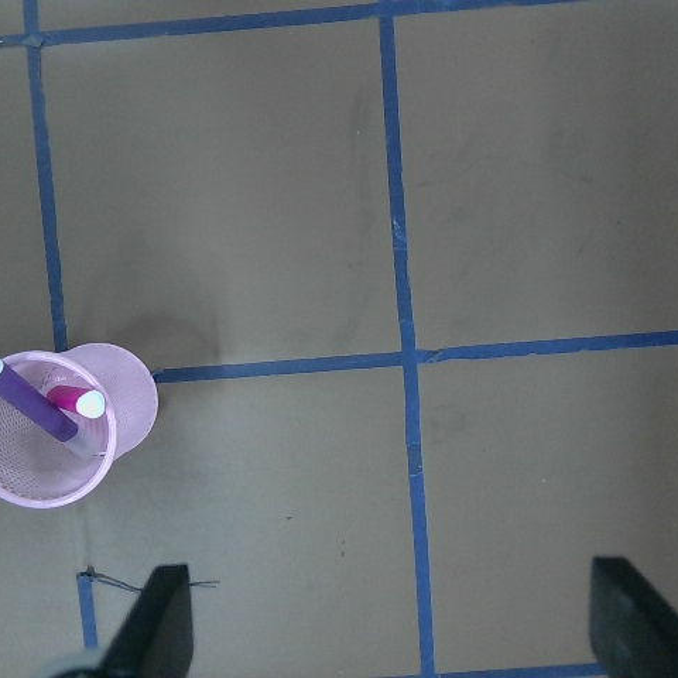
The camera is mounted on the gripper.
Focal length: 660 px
What is the two-direction offset between the gripper axis and the pink pen at pixel 85,401? No need to be exact. -> 0.15 meters to the left / 0.00 meters up
How far must you still advance to be level with the pink pen at pixel 85,401? No need to be exact. -> approximately 0.20 meters
